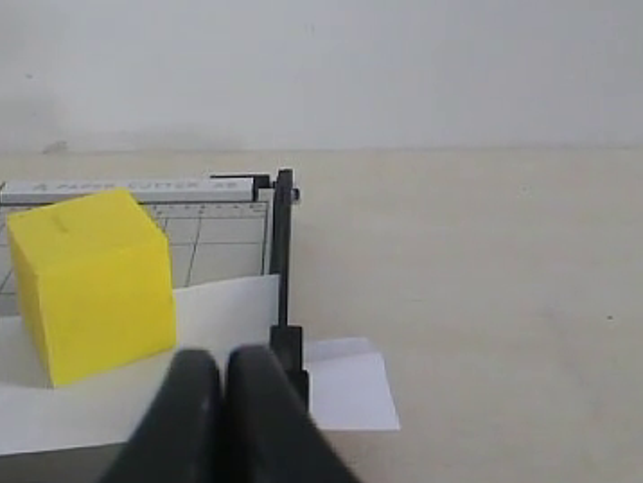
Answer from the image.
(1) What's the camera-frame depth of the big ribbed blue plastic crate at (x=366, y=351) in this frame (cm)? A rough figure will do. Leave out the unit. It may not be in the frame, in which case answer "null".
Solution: null
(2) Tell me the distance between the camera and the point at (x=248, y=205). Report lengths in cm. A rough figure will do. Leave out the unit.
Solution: 54
